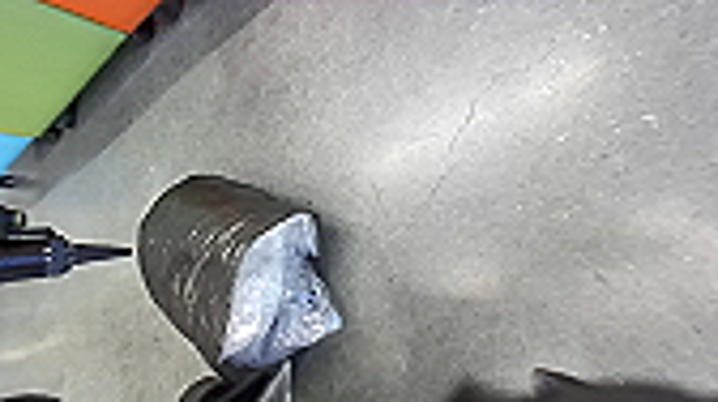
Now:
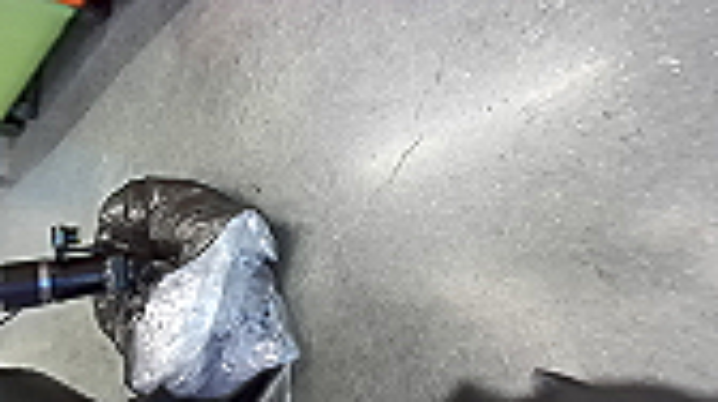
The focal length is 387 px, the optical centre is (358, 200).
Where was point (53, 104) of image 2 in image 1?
[92, 115]
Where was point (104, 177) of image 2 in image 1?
[151, 186]
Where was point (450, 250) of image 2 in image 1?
[480, 256]
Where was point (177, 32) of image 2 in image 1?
[224, 58]
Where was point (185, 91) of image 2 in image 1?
[235, 114]
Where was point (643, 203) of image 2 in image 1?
[629, 224]
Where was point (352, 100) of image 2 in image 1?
[394, 132]
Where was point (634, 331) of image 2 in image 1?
[622, 319]
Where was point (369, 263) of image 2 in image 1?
[411, 266]
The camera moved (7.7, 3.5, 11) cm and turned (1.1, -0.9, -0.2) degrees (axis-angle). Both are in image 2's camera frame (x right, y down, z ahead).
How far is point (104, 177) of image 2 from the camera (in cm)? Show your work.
In image 1: (151, 186)
Lens distortion: small
Corrected for the turn = (151, 186) rotated by (-1.1, 0.9, 0.2) degrees = (159, 193)
Parallax in x = 159 - 104 = 55 px
Pixels from centre = 159 - 358 = -199 px
Depth = (focal length * move right - pixels from centre * move ahead) / parallax = (387 * 7.7 - (-199) * 11) / 55 = (2979.9 - (-2189)) / 55 = 5168.9 / 55 = 94.0 cm
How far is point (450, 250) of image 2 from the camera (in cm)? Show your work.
In image 1: (480, 256)
Lens distortion: small
Corrected for the turn = (480, 256) rotated by (-1.1, 0.9, 0.2) degrees = (487, 264)
Parallax in x = 487 - 450 = 37 px
Pixels from centre = 487 - 358 = 129 px
Depth = (focal length * move right - pixels from centre * move ahead) / parallax = (387 * 7.7 - 129 * 11) / 37 = (2979.9 - 1419) / 37 = 1560.9 / 37 = 42.2 cm
